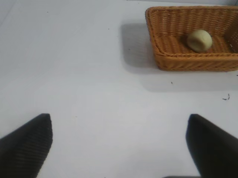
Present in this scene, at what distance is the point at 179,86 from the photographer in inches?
16.19

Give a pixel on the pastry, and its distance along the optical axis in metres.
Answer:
[199,40], 0.440 metres

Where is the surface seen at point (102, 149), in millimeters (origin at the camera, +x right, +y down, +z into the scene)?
(-32, 112, 329)

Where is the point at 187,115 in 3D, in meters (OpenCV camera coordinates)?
(0.127, 0.061, 0.369)

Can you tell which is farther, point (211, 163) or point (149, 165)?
point (149, 165)

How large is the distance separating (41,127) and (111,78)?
0.314 m

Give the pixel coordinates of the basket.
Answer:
[175, 61]

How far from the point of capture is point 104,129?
0.349 metres

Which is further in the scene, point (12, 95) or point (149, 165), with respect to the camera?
point (12, 95)

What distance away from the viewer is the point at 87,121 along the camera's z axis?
35.7 cm

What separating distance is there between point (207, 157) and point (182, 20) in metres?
0.438

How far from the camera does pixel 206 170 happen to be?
0.101 metres

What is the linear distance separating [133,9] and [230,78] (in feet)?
1.070

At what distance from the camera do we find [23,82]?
1.324 ft

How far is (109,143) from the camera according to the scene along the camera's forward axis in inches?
13.19

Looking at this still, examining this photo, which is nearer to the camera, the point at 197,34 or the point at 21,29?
the point at 197,34

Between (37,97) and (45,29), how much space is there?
0.680ft

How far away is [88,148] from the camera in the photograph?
329 mm

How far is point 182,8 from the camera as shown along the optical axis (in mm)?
459
